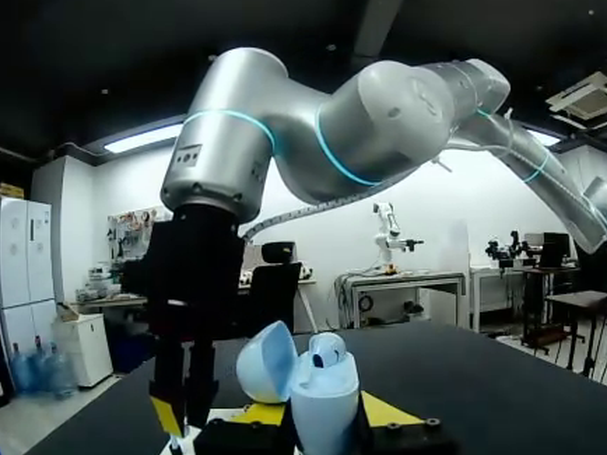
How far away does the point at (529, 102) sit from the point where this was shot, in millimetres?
2819 mm
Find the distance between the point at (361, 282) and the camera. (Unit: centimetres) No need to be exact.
223 cm
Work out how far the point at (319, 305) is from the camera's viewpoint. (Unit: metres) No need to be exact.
2.96 m
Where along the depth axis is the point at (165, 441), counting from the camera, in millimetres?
223 mm
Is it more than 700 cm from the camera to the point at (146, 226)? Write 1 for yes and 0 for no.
0
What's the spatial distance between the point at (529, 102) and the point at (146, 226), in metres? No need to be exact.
5.07 m
